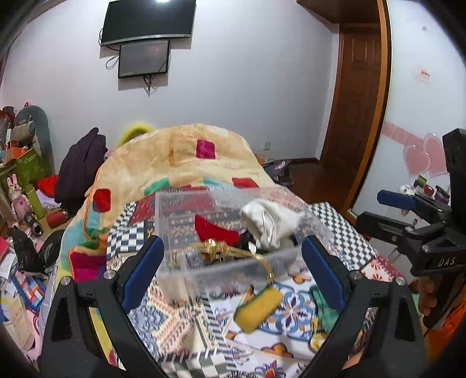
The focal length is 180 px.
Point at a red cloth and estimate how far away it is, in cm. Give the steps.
Position in the image: (206, 230)
Edges: (194, 225), (237, 244)
Size in pixels = √((237 − 194)² + (244 − 225)²) = 47 px
Actual size ≈ 6.6 cm
Distance from the camera = focal length × actual size / size in pixels = 180 × 6.6 / 47 = 25.3 cm
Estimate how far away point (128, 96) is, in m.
1.110
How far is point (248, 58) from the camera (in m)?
1.308
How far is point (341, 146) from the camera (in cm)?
184.3
